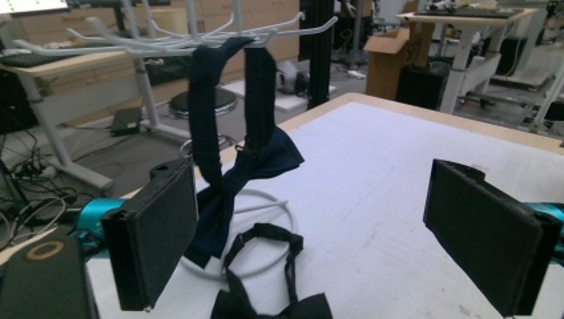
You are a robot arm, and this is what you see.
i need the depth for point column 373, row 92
Around 2335 millimetres.
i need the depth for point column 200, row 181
Around 412 millimetres.
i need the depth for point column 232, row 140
Around 1629 millimetres.
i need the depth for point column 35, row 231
Around 1205 millimetres.
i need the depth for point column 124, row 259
Around 64 millimetres.
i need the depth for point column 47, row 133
Around 1444 millimetres.
